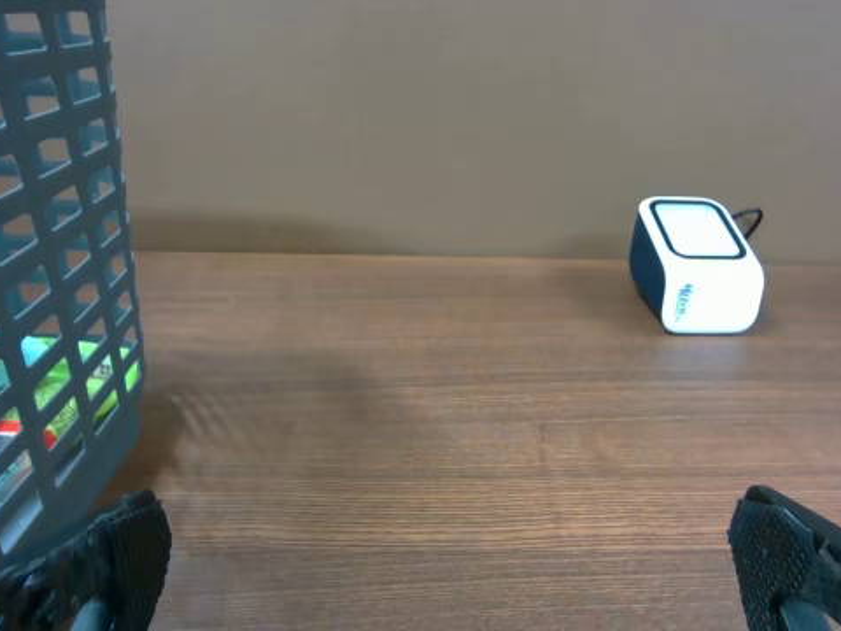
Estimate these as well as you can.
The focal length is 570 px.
[INFO] the grey slatted plastic basket at (9, 219) vertical displacement from fingertip boresight, wrist camera: up by 1.2 cm
[INFO] the grey slatted plastic basket at (9, 219) left or right of hand: left
[INFO] viewer distance to the grey slatted plastic basket at (9, 219): 21.1 cm
